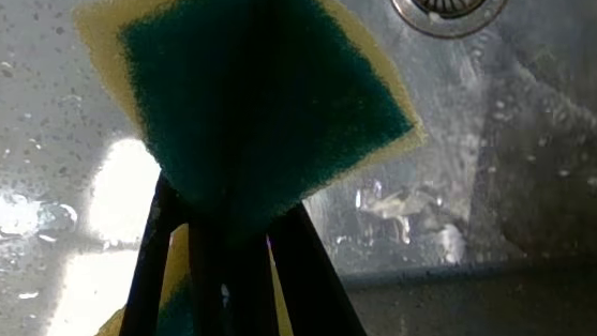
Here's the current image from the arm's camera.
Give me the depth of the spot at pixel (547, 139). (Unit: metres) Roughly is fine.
0.70 metres

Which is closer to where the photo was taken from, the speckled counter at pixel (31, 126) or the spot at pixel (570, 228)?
the speckled counter at pixel (31, 126)

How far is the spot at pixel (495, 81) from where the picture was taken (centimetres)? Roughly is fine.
69 centimetres

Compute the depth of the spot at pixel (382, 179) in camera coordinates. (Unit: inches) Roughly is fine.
26 inches

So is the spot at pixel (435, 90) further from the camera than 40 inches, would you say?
no

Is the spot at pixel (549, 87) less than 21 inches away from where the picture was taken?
no

